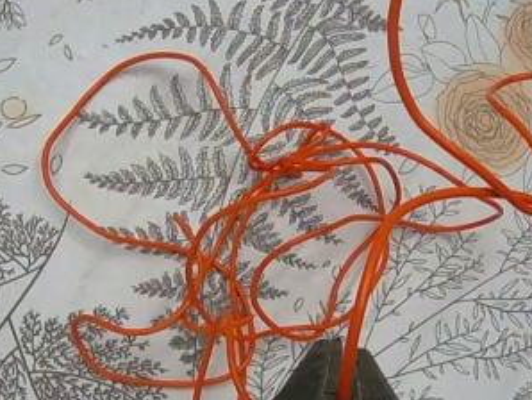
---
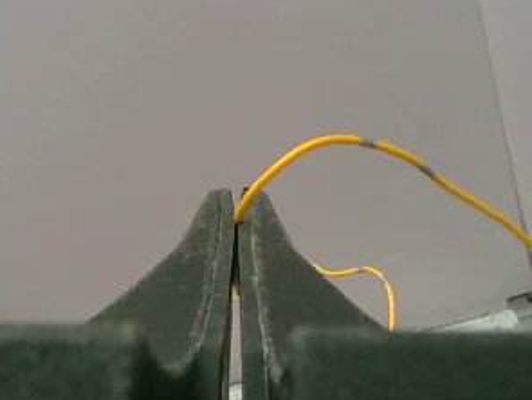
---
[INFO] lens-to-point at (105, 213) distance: 882mm.
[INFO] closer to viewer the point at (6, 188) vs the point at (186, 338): The point at (186, 338).
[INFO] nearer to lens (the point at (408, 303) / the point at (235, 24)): The point at (235, 24).
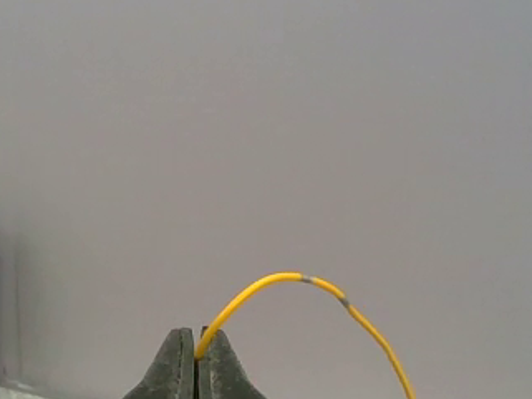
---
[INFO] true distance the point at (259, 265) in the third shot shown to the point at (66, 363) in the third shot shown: 292mm.
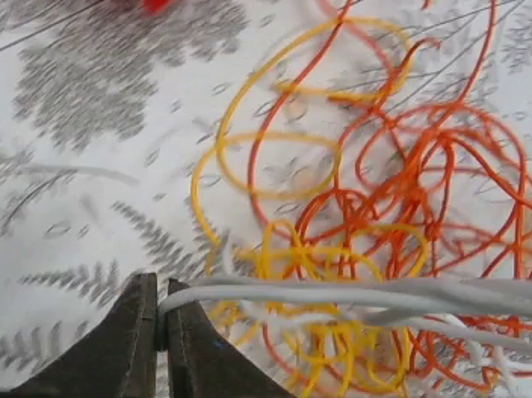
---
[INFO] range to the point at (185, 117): 223mm.
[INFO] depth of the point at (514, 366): 295mm.
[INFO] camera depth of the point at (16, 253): 199mm.
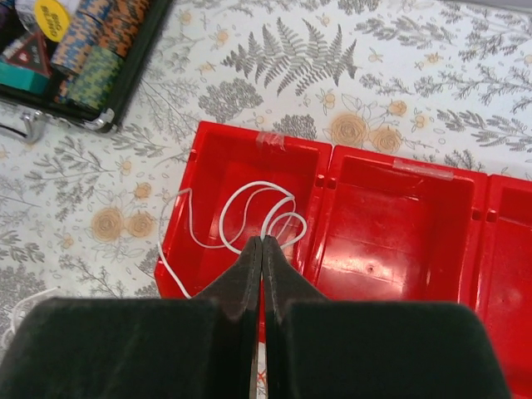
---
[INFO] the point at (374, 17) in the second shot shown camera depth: 774mm.
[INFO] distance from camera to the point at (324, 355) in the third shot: 710mm.
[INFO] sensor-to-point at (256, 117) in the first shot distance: 241mm.
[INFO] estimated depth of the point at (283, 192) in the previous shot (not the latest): 241mm.
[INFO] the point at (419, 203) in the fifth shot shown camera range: 322mm.
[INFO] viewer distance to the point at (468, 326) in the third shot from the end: 668mm.
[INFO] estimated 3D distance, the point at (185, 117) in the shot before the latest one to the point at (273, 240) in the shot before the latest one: 60mm.
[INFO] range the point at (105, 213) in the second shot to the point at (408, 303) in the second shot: 418mm.
